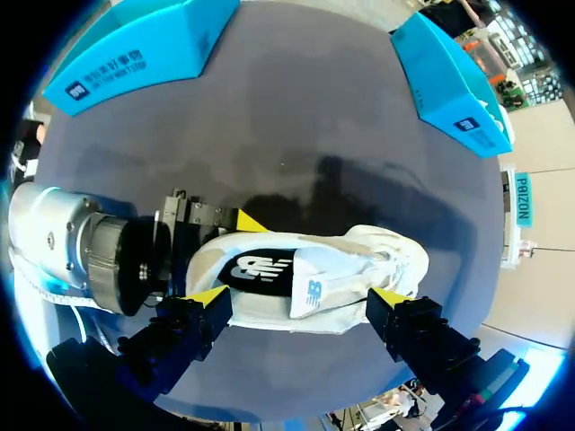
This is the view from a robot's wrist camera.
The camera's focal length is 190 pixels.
**How much distance separates the camera from the insole at (256,269)?**
The camera is 0.181 m from the insole at (256,269).

**Is the spot at pixel (435,129) at less than 0.7 m from the camera? Answer yes or no.**
Yes.

**Checking: how far is the spot at pixel (410,119) from my camera right now?**
Estimated at 0.283 m.

**How far does the spot at pixel (283,358) lie from the point of view of this shot?**
Looks like 0.227 m.

**More than 0.1 m between the camera and the spot at pixel (272,276)? Answer yes or no.**
Yes.

**For my depth test, please say which of the spot at pixel (433,238) and the spot at pixel (197,247) is the farther object.**
The spot at pixel (433,238), I'd say.

**What depth does the camera see the spot at pixel (358,67) at?**
Depth: 0.257 m.

**How far is the spot at pixel (272,276) away from the spot at pixel (358,67)?**
It comes to 0.378 m.

